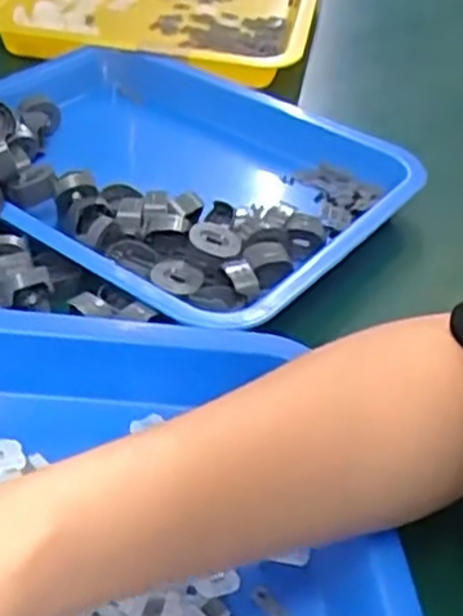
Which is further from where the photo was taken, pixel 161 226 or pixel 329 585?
pixel 161 226

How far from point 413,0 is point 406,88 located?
0.585 feet

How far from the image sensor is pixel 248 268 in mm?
422

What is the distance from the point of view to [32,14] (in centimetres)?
69.7

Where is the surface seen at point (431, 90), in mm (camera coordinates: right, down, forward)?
(176, -192, 735)

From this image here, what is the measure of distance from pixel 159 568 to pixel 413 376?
10.9 cm

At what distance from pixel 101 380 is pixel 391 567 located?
0.141 metres

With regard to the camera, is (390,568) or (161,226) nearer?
(390,568)

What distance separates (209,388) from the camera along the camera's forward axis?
0.371 meters

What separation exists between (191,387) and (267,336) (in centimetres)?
4.1

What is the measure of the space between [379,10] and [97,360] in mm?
561

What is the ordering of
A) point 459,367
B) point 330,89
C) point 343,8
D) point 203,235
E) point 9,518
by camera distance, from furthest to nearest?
point 343,8, point 330,89, point 203,235, point 459,367, point 9,518

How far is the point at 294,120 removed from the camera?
56.3cm

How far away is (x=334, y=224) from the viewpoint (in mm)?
502

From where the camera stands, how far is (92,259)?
1.379 ft

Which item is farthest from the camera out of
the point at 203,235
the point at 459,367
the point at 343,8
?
the point at 343,8

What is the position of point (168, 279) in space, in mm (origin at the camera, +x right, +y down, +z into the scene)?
(-33, -15, 431)

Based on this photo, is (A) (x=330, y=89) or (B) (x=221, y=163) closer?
(B) (x=221, y=163)

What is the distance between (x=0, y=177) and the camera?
17.66 inches

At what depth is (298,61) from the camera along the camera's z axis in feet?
2.060

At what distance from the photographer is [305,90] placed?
2.151 ft

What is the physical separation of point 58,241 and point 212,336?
0.108 meters

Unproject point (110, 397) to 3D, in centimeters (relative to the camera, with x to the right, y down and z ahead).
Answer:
(-5.3, 3.9, 36.3)
